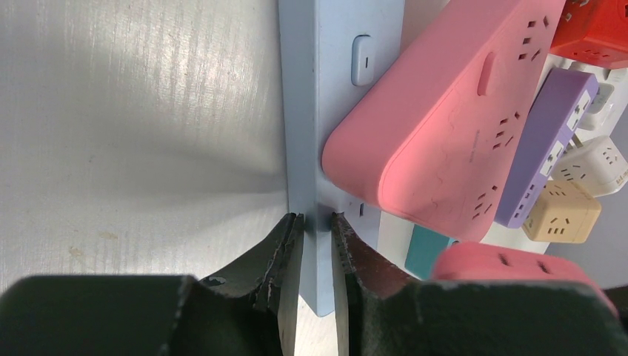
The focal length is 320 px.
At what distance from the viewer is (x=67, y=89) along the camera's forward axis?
0.330 ft

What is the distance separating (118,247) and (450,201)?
0.468 ft

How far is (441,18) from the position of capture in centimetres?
14.3

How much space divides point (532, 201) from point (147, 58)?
0.375 meters

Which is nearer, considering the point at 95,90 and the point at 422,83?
the point at 95,90

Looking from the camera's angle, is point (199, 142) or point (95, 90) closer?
point (95, 90)

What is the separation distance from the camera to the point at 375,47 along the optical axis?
0.129 m

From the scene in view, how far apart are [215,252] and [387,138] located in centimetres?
9.5

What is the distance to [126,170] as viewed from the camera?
11.8 cm

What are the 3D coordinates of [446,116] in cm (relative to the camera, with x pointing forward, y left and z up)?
(12.7, -5.0, 2.0)

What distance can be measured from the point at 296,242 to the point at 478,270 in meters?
0.061

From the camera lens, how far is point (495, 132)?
0.514 ft

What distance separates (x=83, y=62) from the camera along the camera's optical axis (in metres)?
0.100

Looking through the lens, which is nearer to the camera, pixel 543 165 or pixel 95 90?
pixel 95 90

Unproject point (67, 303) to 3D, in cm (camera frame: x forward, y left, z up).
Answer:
(3.5, 2.6, -1.4)

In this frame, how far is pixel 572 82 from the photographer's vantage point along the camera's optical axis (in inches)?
12.33

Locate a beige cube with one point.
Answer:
(559, 211)

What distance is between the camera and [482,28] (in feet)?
0.427
